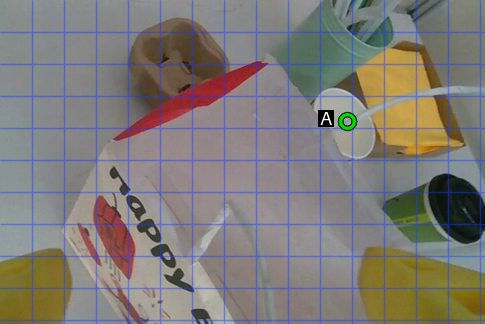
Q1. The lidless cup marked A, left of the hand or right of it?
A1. right

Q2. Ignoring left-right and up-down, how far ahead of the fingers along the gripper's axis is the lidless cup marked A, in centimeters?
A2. 30.7

